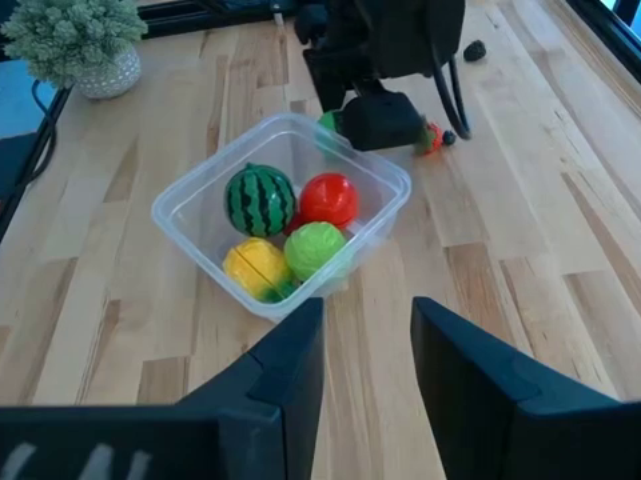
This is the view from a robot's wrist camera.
- the light-green ball near x=317, y=247 forward offset from the jaw tips along the gripper's pointing direction (cm): 23.3
- lens-to-red ball near x=327, y=198 distance (cm): 38.8
- the striped watermelon left-right relation to gripper: left
- forward gap from fingertips along the gripper's pointing direction to the striped watermelon (cm): 26.6
